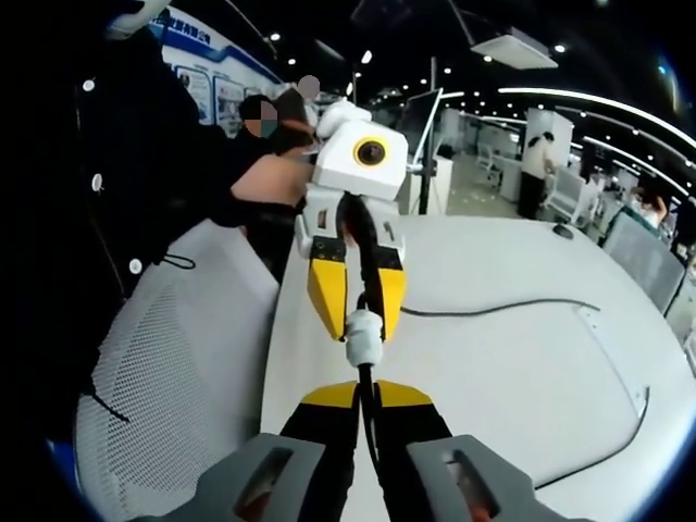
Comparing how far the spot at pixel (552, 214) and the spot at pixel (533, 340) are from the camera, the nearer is the spot at pixel (533, 340).
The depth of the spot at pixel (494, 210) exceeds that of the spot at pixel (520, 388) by 2650 mm.
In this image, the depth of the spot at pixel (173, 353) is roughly 179 mm.
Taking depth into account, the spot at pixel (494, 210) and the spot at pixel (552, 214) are 1004 mm apart.
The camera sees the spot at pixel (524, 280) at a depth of 405 mm.
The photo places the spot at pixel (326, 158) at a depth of 176 mm.
